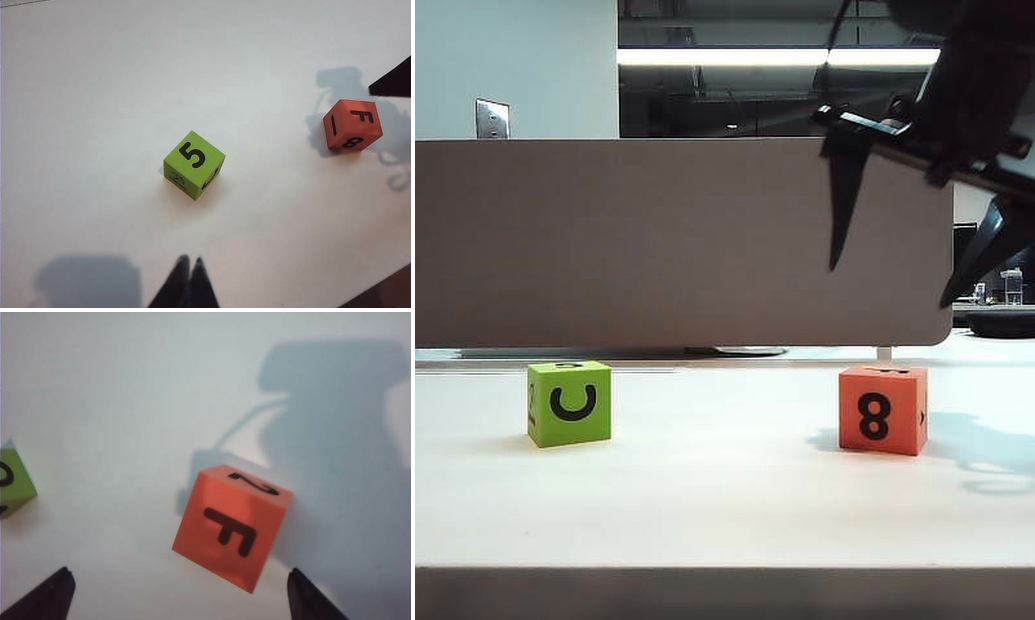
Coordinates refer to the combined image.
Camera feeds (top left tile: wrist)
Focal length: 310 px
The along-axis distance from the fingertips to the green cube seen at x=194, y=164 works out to 222 mm.
